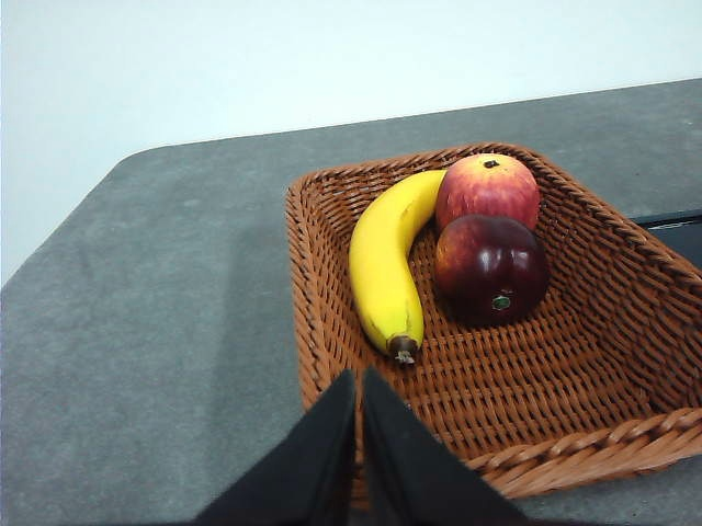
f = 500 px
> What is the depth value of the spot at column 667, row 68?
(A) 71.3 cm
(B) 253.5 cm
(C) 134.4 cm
(A)
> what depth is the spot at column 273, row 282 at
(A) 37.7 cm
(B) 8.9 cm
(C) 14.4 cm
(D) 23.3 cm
(A)
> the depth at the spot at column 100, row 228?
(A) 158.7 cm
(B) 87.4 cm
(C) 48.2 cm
(C)
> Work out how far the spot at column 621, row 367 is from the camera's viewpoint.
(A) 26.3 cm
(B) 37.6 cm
(A)
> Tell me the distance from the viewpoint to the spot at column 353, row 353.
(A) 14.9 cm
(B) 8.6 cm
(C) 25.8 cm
(C)
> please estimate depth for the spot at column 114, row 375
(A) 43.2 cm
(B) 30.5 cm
(B)
